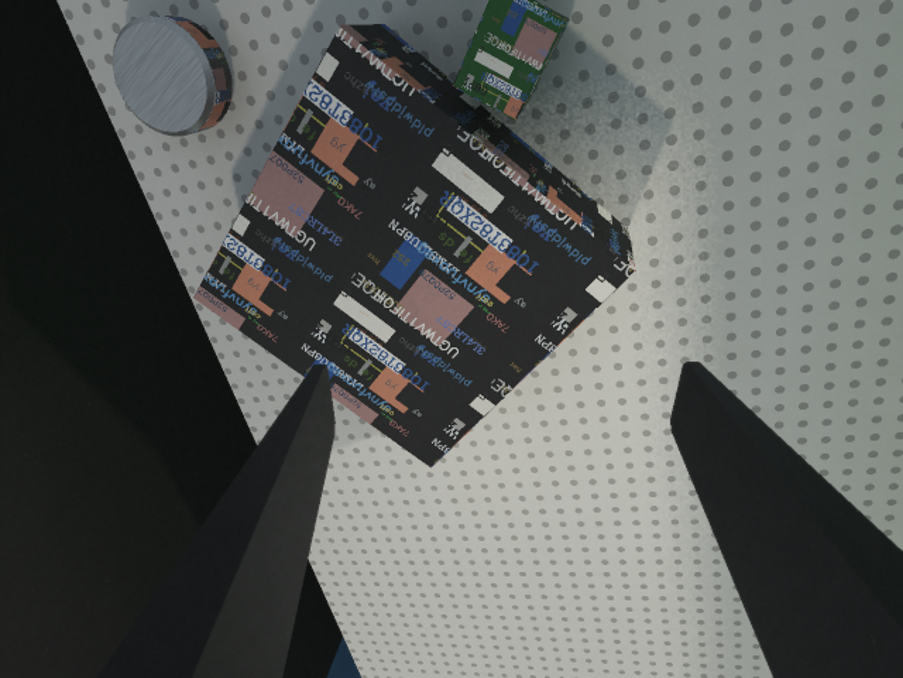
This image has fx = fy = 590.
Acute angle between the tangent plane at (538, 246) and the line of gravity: 90 deg
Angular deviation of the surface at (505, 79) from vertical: 90 deg
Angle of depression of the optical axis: 60 deg
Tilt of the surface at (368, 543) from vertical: 90 deg
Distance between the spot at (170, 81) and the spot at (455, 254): 0.260 meters
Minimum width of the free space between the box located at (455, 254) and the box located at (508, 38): 0.015 meters
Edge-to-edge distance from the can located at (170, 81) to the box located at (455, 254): 0.072 meters
